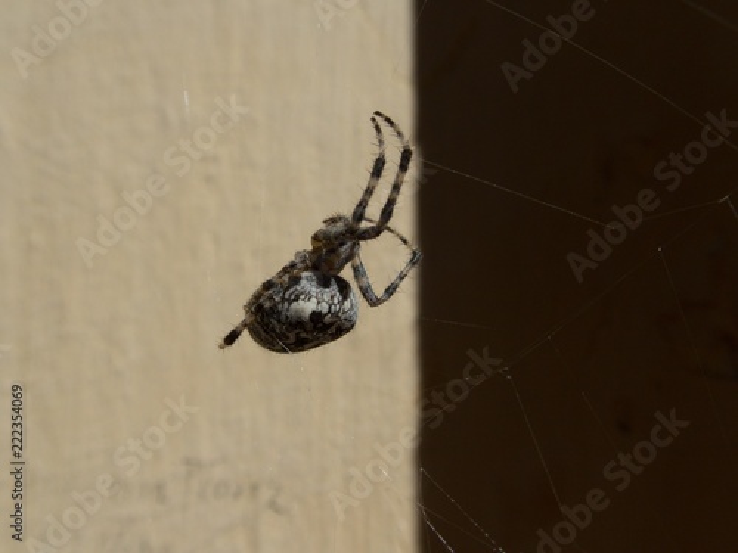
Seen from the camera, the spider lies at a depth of 12.4 centimeters.
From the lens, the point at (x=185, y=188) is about 13.4 centimeters away.
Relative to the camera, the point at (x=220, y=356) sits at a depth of 13.6 centimeters.
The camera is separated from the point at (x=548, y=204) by 13.2 centimeters.
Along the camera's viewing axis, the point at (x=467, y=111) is 13.8 centimeters out.
